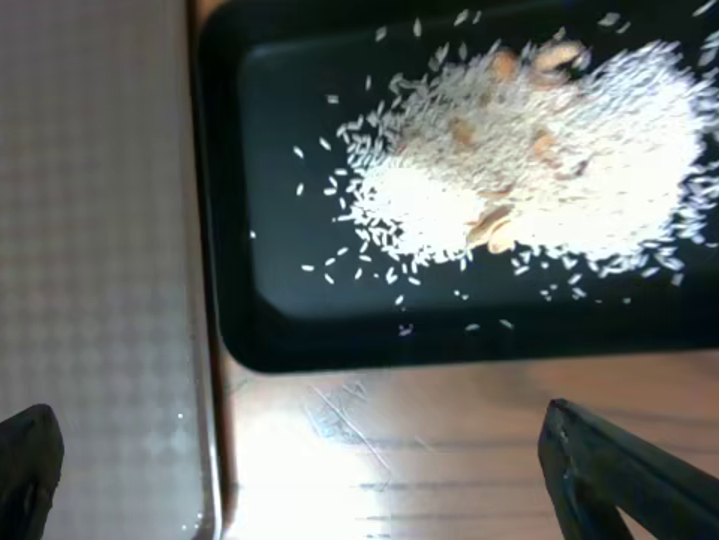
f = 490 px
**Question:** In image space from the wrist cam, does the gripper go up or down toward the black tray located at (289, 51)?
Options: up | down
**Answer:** up

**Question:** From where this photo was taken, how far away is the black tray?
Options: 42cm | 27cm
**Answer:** 27cm

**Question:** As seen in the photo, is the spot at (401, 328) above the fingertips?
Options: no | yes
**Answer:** yes

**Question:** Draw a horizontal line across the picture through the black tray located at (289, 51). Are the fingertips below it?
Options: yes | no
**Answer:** yes

